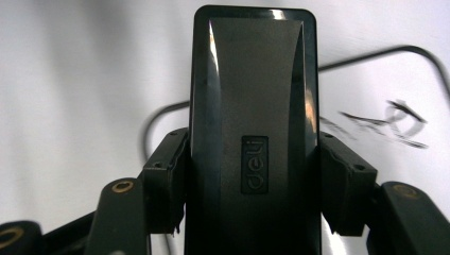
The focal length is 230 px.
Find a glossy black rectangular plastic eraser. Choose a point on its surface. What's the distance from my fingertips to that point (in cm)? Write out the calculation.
Where the fingertips would meet: pixel (242, 140), depth ≈ 11.2 cm
Glossy black rectangular plastic eraser: pixel (254, 202), depth ≈ 7.5 cm
Forward = object depth − fingertip depth = 7.5 − 11.2 = -3.7 cm
Right of the fingertips ≈ 0.1 cm
Down from the fingertips ≈ 1.8 cm
Distance = √(forward² + right² + down²) = √((-3.7)² + 0.1² + 1.8²) = 4.1 cm
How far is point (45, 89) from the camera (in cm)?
11.6
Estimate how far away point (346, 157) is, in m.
0.069
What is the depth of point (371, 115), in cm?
11.9
